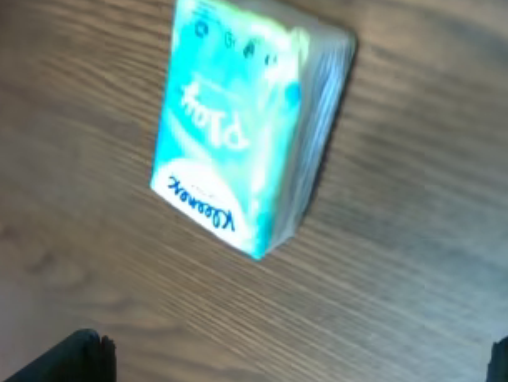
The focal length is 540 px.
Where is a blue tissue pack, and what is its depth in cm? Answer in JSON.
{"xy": [260, 59], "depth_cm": 14.9}
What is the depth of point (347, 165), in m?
0.178
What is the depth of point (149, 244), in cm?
24.3
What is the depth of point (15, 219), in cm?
29.8
